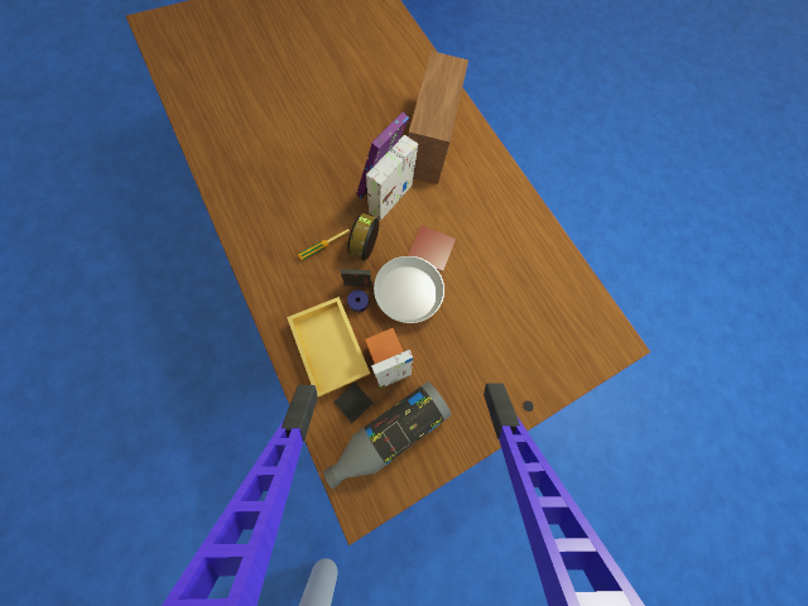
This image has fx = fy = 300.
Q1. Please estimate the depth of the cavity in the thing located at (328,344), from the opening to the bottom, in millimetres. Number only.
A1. 29

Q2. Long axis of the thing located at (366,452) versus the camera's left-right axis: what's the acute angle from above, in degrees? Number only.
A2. 34

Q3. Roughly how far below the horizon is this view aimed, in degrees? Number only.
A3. 74

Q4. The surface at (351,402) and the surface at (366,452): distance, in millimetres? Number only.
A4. 98

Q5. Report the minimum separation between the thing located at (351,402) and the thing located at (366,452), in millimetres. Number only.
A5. 22

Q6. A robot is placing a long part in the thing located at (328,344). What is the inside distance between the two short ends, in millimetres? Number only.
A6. 136

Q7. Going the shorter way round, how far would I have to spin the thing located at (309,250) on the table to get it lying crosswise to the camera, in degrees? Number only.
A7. 34

